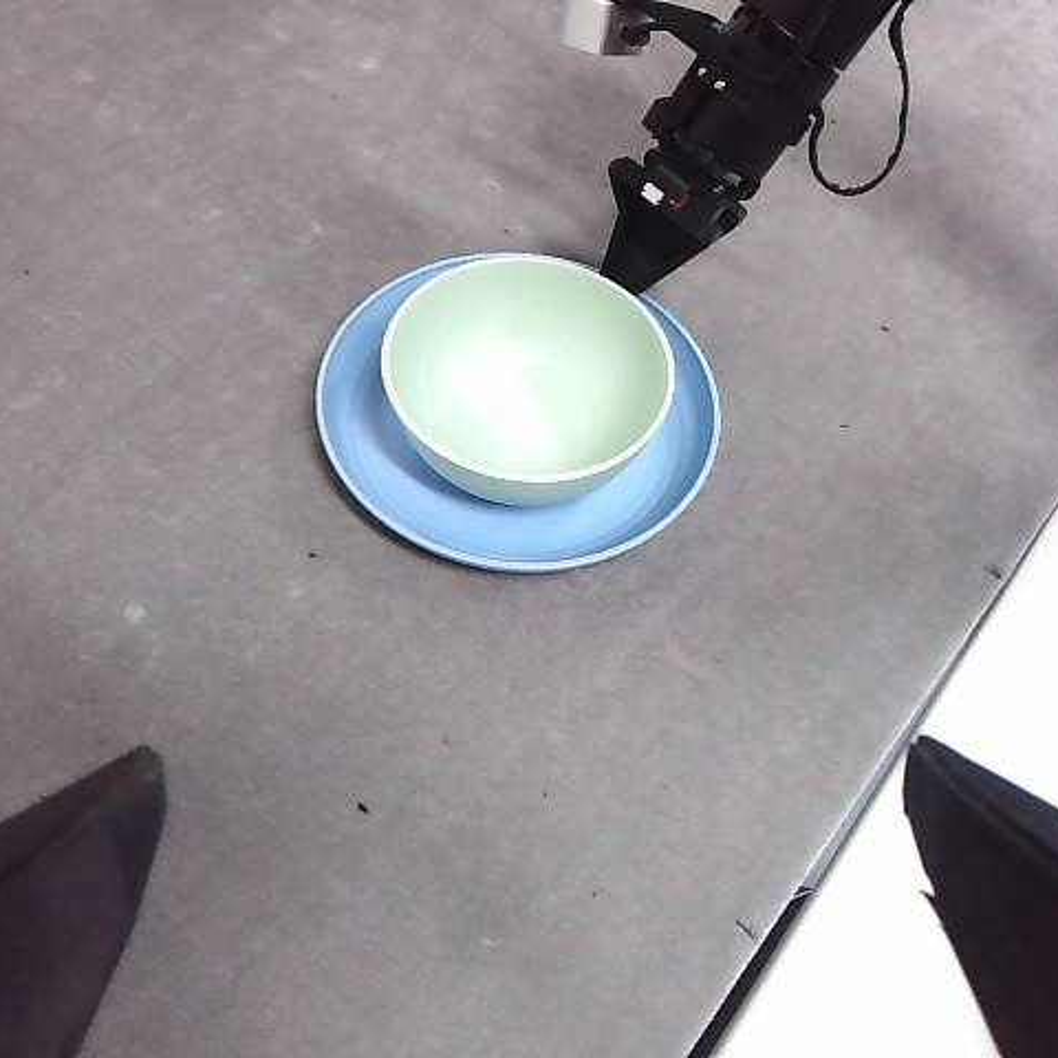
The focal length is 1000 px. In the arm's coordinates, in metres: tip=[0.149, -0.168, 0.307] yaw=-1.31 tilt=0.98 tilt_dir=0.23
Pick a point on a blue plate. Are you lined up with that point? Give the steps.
Blue plate: pixel (437, 516)
Going straight down, the gripper lands: below the image
Offset right in the image ≈ -0.039 m
Offset up in the image ≈ 0.234 m
Image right, in the arm's axes = (cos(yaw), sin(yaw)) = (cos(-1.31), sin(-1.31)) = (0.258, -0.966)
Image up, in the arm's axes = (-sin(yaw), cos(yaw)) = (0.966, 0.258)
Move = offset right · image right + offset up · image up = -0.039 · (0.258, -0.966) + 0.234 · (0.966, 0.258) = (0.216, 0.098) m
Target = tip + move = (0.149, -0.168) + (0.216, 0.098) = (0.365, -0.070) m
Length of the move = √(0.216² + 0.098²) = 0.237 m
Lined up (within 0.02 m)? 0.237 ≥ 0.02, so no
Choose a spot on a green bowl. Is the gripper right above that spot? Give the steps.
Green bowl: pixel (525, 364)
Going straight down, the gripper lands: below the image
Offset right in the image ≈ 0.002 m
Offset up in the image ≈ 0.330 m
Image right, in the arm's axes = (cos(yaw), sin(yaw)) = (cos(-1.31), sin(-1.31)) = (0.258, -0.966)
Image up, in the arm's axes = (-sin(yaw), cos(yaw)) = (0.966, 0.258)
Move = offset right · image right + offset up · image up = 0.002 · (0.258, -0.966) + 0.330 · (0.966, 0.258) = (0.319, 0.083) m
Target = tip + move = (0.149, -0.168) + (0.319, 0.083) = (0.468, -0.085) m
Length of the move = √(0.319² + 0.083²) = 0.330 m
Lined up (within 0.02 m)? 0.330 ≥ 0.02, so no
